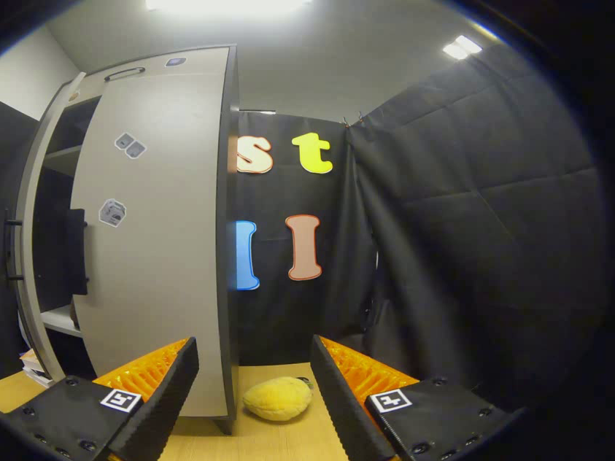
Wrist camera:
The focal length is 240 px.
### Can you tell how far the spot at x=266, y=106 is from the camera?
1.134 m

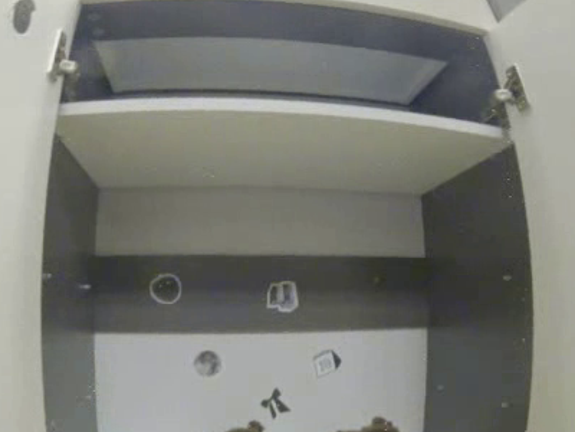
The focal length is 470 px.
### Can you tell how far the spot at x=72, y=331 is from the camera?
0.476 m

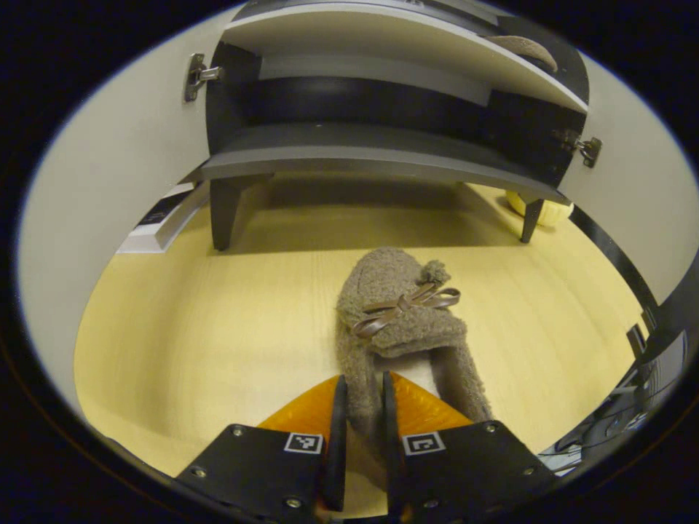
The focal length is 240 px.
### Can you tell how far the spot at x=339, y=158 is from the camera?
0.184 m

